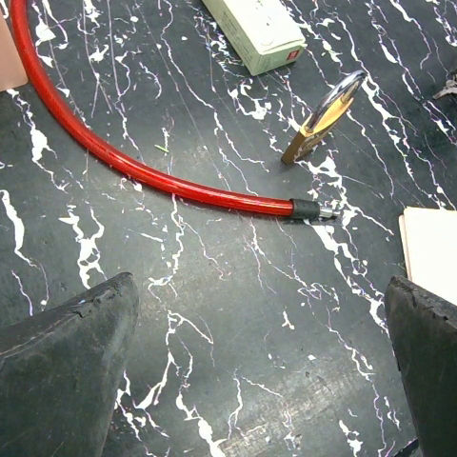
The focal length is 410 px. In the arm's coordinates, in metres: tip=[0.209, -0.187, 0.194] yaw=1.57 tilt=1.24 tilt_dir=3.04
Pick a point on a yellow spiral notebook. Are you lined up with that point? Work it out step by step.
Yellow spiral notebook: at (444, 252)
Spot straight below the gripper: (197, 333)
Gap right in the picture ~ 0.223 m
Gap up in the picture ~ 0.079 m
Picture right, in the arm's axes = (cos(yaw), sin(yaw)) = (cos(1.57), sin(1.57)) = (0.001, 1.000)
Picture up, in the arm's axes = (-sin(yaw), cos(yaw)) = (-1.000, 0.001)
Move = gap right * picture right + gap up * picture up = 0.223 * (0.001, 1.000) + 0.079 * (-1.000, 0.001) = (-0.079, 0.223) m
Goal = tip + move = (0.209, -0.187) + (-0.079, 0.223) = (0.130, 0.036) m
Length of the move = sqrt((-0.079)**2 + 0.223**2) = 0.237 m
Lined up (within 0.02 m)? 0.237 >= 0.02, so no
